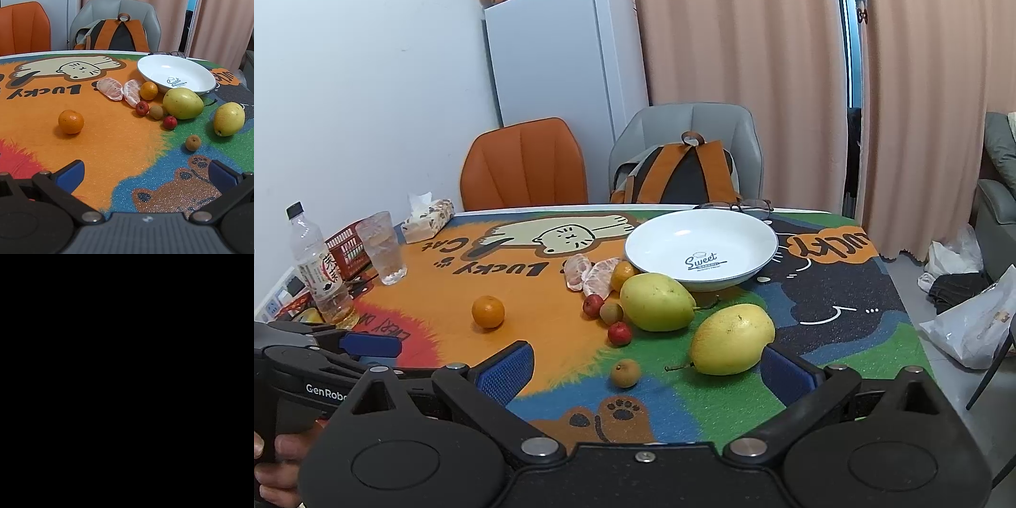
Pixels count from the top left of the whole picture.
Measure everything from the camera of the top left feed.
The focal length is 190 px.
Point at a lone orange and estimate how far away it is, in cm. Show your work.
Location: (71, 121)
Edges: (71, 109), (71, 134)
Size in pixels = 134 - 109 = 25 px
True size ~ 3.9 cm
Distance = focal length * true size / size in pixels = 190 * 3.9 / 25 = 29.6 cm
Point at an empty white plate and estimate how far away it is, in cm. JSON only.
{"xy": [175, 75], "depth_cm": 51.5}
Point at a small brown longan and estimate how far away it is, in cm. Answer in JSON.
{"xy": [192, 142], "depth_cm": 29.9}
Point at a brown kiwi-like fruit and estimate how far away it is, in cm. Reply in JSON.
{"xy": [156, 112], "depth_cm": 35.3}
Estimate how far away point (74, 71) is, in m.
0.472
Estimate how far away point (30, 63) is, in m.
0.482
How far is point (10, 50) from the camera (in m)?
0.840
